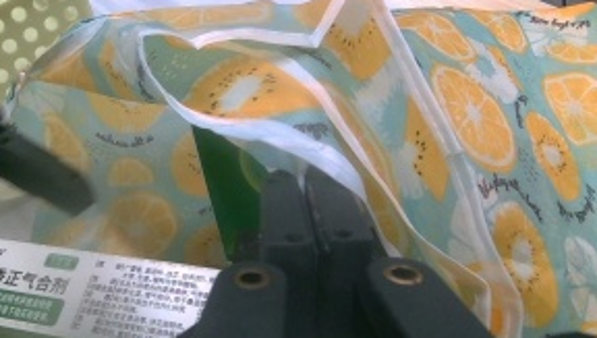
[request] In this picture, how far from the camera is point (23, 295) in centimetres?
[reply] about 12.9 centimeters
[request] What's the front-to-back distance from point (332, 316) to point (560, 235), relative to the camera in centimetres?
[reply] about 14.2 centimeters
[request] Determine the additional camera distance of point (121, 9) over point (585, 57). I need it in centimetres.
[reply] about 8.5 centimeters
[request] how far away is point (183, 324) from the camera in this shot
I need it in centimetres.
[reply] about 10.6 centimeters
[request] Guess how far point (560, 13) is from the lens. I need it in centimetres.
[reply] about 31.5 centimeters
